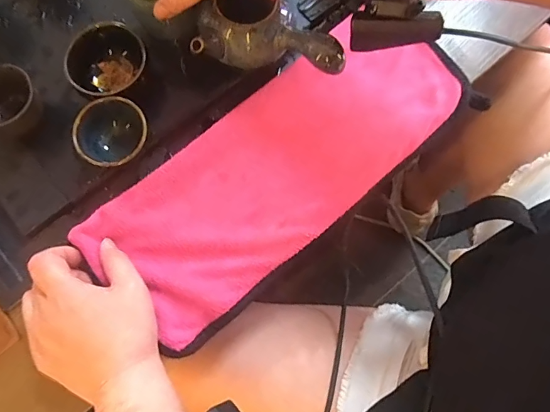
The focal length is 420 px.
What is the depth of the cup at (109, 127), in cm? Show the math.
Edges: (71, 131), (147, 131)
Actual size: about 6.8 cm
Size in pixels = 147 - 71 = 76 px
Depth = focal length * actual size / size in pixels = 420 * 6.8 / 76 = 37.6 cm
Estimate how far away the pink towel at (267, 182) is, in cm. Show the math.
Edges: (148, 290), (442, 49)
Actual size: about 34.0 cm
Size in pixels = sqrt((442 - 148)^2 + (290 - 49)^2) = 380 px
Depth = focal length * actual size / size in pixels = 420 * 34.0 / 380 = 37.6 cm
